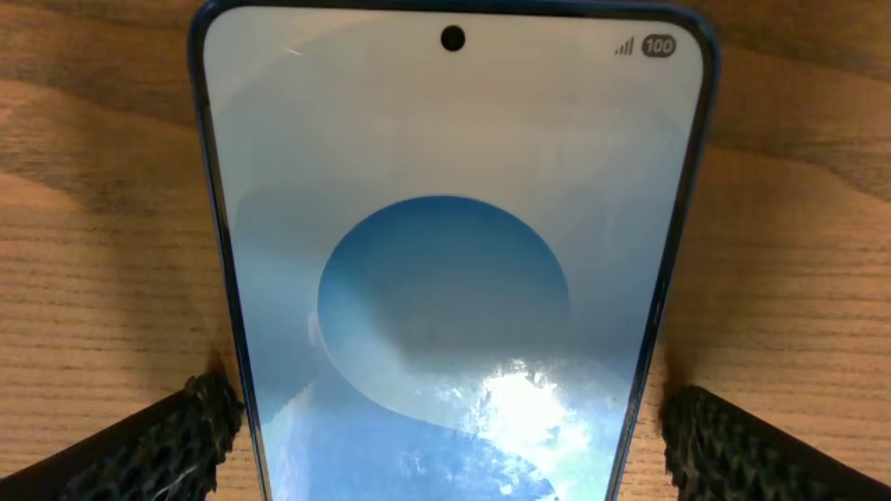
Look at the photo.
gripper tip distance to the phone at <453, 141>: 57 mm.
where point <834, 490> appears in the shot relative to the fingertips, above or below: Below.
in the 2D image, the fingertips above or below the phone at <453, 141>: Below.
